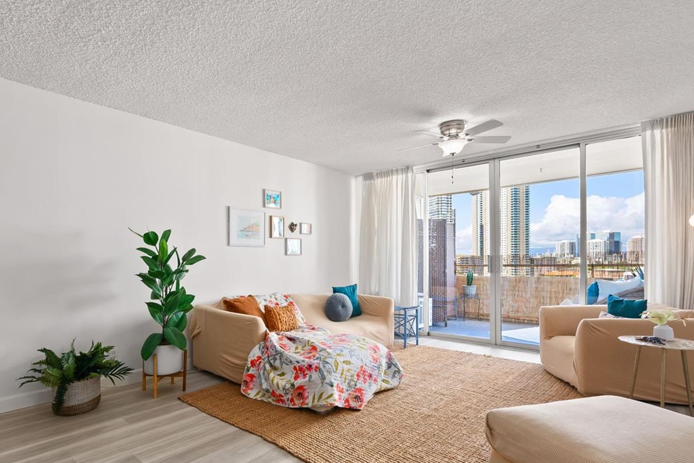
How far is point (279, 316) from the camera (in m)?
3.961
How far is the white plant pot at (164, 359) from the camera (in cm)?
334.8
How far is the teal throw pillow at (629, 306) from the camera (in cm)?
342.4
